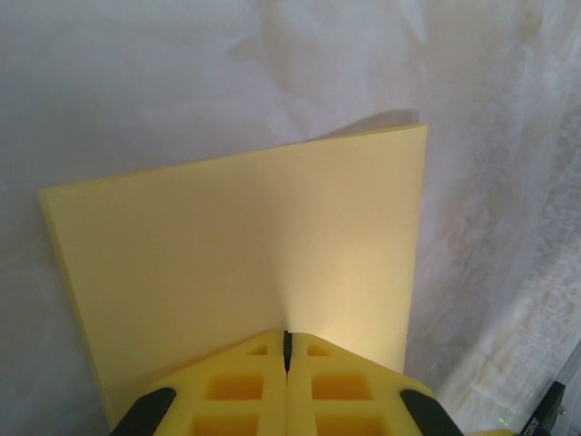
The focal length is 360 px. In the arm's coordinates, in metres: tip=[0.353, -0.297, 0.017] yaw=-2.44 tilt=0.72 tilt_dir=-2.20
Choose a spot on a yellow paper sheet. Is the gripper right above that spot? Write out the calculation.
Yellow paper sheet: at (188, 259)
Going straight down, the gripper lands at: (282, 347)
Gap right in the image ≈ -0.025 m
Gap up in the image ≈ 0.032 m
Image right, in the arm's axes = (cos(yaw), sin(yaw)) = (cos(-2.44), sin(-2.44)) = (-0.764, -0.645)
Image up, in the arm's axes = (-sin(yaw), cos(yaw)) = (0.645, -0.764)
Move = gap right × image right + gap up × image up = -0.025 × (-0.764, -0.645) + 0.032 × (0.645, -0.764) = (0.040, -0.008) m
Target = tip + move = (0.353, -0.297) + (0.040, -0.008) = (0.393, -0.305) m
Length of the move = √(0.040² + (-0.008)²) = 0.041 m
Lined up (within 0.02 m)? 0.041 ≥ 0.02, so no
